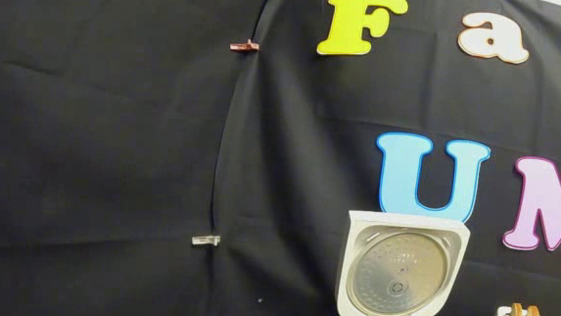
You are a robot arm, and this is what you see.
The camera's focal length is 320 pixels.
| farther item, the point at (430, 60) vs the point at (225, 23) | the point at (225, 23) |
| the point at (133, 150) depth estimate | 75.7 centimetres |
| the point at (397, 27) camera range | 92.1 centimetres |
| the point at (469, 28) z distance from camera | 81.4 centimetres |
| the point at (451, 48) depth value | 83.3 centimetres |
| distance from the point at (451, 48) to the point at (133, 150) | 96.3 centimetres |
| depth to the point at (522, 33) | 73.3 centimetres |
